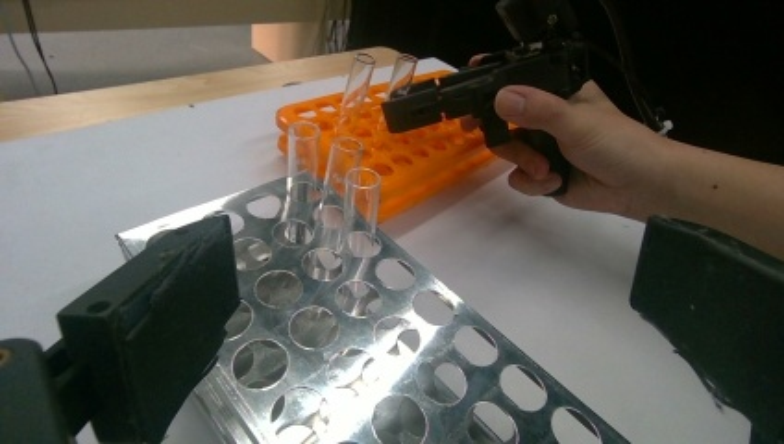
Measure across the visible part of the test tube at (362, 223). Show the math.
True size ≈ 4.3 cm
Edges: (362, 167), (362, 256)
Size in pixels = 256 - 167 = 89 px
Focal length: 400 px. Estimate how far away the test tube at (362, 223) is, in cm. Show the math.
Distance = focal length * true size / size in pixels = 400 * 4.3 / 89 = 19.3 cm
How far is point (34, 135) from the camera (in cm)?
33.9
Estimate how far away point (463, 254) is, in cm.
31.4
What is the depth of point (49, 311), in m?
0.211
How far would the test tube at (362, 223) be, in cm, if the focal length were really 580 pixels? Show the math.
Distance = focal length * true size / size in pixels = 580 * 4.3 / 89 = 28.0 cm
